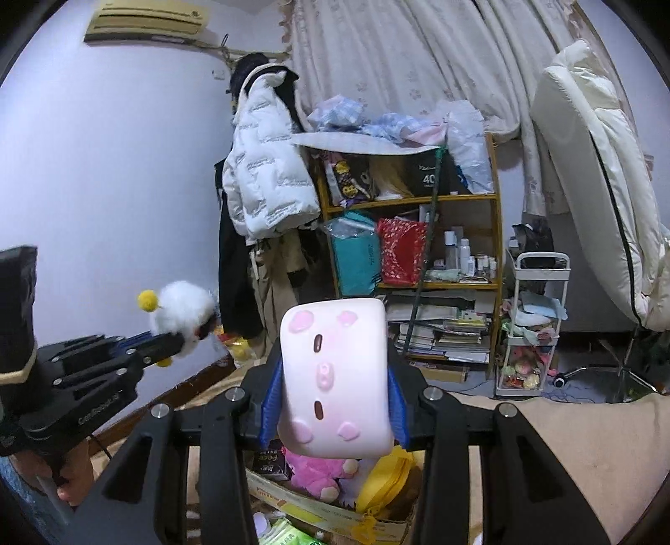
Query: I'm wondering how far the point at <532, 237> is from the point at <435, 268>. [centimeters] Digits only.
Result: 43.9
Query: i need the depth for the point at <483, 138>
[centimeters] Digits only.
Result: 70.2
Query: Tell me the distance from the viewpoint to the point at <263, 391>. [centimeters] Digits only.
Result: 8.1
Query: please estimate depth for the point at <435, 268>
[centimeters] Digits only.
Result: 98.9
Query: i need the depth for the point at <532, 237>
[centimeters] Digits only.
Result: 60.0
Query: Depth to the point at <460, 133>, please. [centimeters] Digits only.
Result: 72.9
